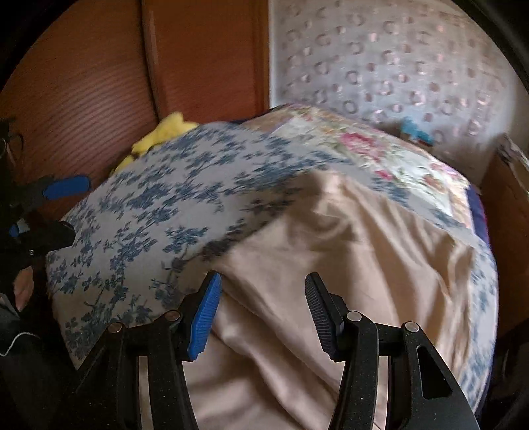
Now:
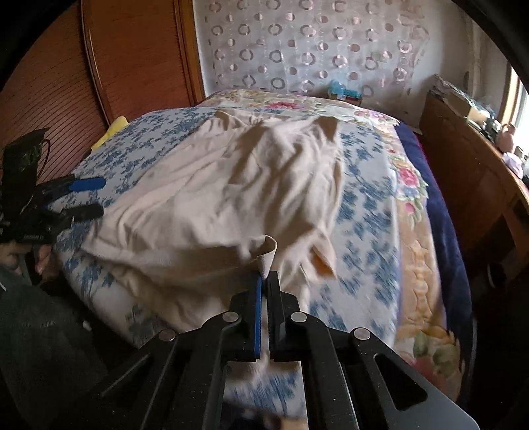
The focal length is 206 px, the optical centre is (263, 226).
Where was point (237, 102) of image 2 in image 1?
[310, 121]
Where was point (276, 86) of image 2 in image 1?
[348, 109]
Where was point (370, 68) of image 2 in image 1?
[445, 113]
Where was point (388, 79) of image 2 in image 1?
[461, 129]
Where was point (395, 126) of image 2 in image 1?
[466, 190]
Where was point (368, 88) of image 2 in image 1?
[439, 134]
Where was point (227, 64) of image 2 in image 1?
[299, 74]
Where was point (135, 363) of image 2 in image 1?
on the gripper
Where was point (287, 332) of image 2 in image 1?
on the gripper
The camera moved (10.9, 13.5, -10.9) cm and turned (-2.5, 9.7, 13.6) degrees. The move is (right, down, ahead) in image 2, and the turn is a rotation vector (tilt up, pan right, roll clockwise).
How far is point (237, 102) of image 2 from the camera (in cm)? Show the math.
In image 1: (310, 121)
Lens distortion: too large to triangulate
Depth ≈ 117.8 cm
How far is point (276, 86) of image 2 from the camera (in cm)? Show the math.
In image 1: (348, 109)
Lens distortion: too large to triangulate
Depth ≈ 176.1 cm
